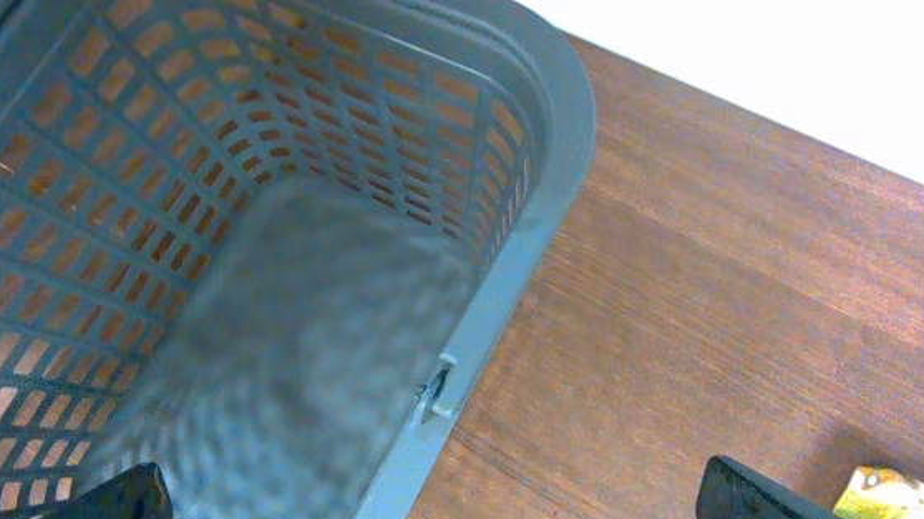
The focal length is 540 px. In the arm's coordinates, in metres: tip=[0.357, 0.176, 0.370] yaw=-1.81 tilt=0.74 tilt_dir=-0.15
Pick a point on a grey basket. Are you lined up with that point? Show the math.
Grey basket: pixel (243, 188)
Where the gripper would land if lowered straight down: (471, 461)
Offset right in the picture ≈ -0.201 m
Offset up in the picture ≈ 0.232 m
Picture right, in the arm's axes = (cos(yaw), sin(yaw)) = (cos(-1.81), sin(-1.81)) = (-0.237, -0.972)
Picture up, in the arm's axes = (-sin(yaw), cos(yaw)) = (0.972, -0.237)
Move = offset right * picture right + offset up * picture up = -0.201 * (-0.237, -0.972) + 0.232 * (0.972, -0.237) = (0.273, 0.140) m
New position = tip + move = (0.357, 0.176) + (0.273, 0.140) = (0.630, 0.316) m
Length of the move = sqrt(0.273^2 + 0.140^2) = 0.307 m
Lined up (within 0.02 m)? 0.307 >= 0.02, so no
